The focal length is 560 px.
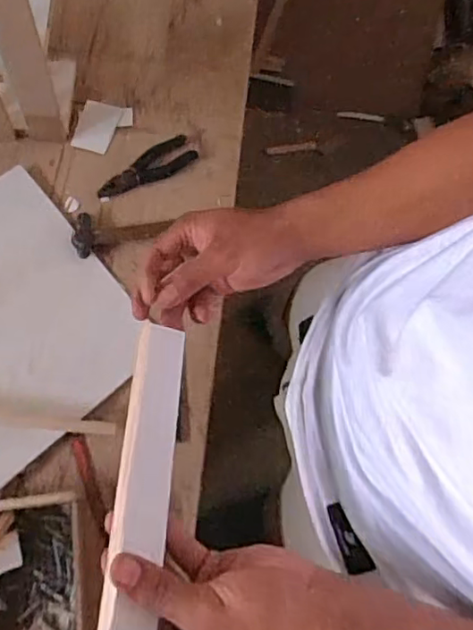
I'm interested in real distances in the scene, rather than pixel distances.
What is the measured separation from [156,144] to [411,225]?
1.311ft

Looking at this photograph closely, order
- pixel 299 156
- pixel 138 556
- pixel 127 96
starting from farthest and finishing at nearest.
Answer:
pixel 299 156 → pixel 127 96 → pixel 138 556

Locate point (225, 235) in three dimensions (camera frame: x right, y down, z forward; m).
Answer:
(-0.011, -0.069, 0.445)

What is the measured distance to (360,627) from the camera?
383 millimetres

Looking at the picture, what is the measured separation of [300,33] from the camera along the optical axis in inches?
65.85

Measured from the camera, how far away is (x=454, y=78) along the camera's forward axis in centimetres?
150.8

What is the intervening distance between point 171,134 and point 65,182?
0.543ft

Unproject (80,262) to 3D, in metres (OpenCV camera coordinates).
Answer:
(-0.199, -0.072, 0.686)

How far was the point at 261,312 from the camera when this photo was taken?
70.0cm

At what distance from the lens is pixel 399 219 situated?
18.82 inches

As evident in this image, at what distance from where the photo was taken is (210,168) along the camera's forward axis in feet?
2.460

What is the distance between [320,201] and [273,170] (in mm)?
1189

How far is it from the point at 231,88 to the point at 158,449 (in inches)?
22.21

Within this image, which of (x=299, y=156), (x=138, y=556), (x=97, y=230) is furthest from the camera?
(x=299, y=156)

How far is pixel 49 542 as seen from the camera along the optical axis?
60.7 centimetres

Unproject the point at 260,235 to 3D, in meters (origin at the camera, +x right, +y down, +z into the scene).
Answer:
(0.017, -0.070, 0.456)

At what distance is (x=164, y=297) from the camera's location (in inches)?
17.50

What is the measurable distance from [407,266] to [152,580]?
28.3 cm

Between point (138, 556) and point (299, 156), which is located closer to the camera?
point (138, 556)

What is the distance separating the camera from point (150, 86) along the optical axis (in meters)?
0.780

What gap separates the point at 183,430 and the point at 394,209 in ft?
1.160

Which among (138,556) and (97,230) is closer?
(138,556)
